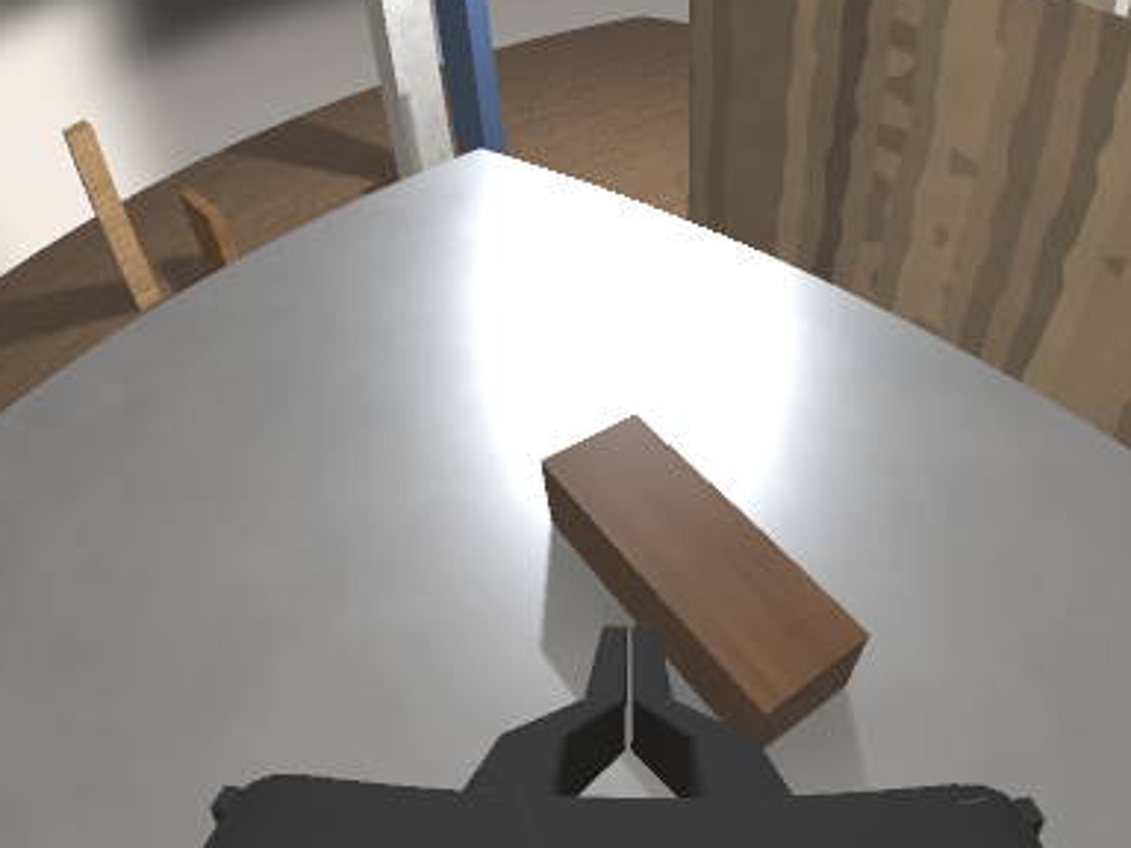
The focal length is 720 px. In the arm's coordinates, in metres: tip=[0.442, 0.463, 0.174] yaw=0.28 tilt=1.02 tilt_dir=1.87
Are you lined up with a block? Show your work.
Block: pixel (702, 578)
Going straight down, the gripper lands at: (641, 799)
Gap right in the image ~ 0.021 m
Gap up in the image ~ 0.061 m
Image right, in the arm's axes = (cos(yaw), sin(yaw)) = (cos(0.28), sin(0.28)) = (0.961, 0.276)
Image up, in the arm's axes = (-sin(yaw), cos(yaw)) = (-0.276, 0.961)
Move = gap right * image right + gap up * image up = 0.021 * (0.961, 0.276) + 0.061 * (-0.276, 0.961) = (0.003, 0.064) m
Goal = tip + move = (0.442, 0.463) + (0.003, 0.064) = (0.445, 0.527) m
Distance to move = sqrt(0.003**2 + 0.064**2) = 0.064 m
Lined up (within 0.02 m)? 0.064 >= 0.02, so no
